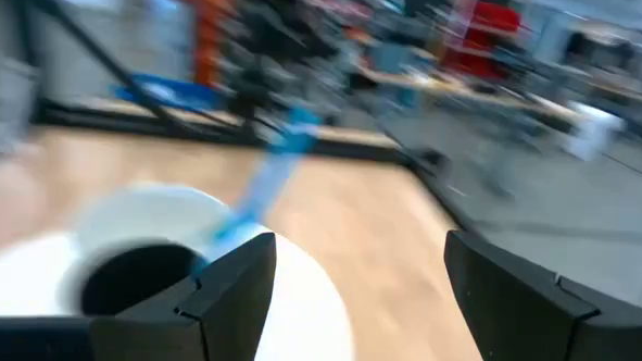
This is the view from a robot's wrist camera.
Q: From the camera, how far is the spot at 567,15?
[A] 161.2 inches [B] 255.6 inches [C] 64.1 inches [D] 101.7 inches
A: [A] 161.2 inches
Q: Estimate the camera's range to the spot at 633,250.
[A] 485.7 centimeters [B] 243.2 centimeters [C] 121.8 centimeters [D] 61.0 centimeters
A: [B] 243.2 centimeters
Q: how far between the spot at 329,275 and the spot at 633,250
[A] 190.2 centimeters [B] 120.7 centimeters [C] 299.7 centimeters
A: [C] 299.7 centimeters
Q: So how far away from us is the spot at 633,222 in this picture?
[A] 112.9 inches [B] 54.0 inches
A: [A] 112.9 inches
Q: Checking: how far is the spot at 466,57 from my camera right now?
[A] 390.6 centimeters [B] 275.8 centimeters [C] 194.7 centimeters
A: [A] 390.6 centimeters
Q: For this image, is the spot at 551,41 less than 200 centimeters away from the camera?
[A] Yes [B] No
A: [B] No
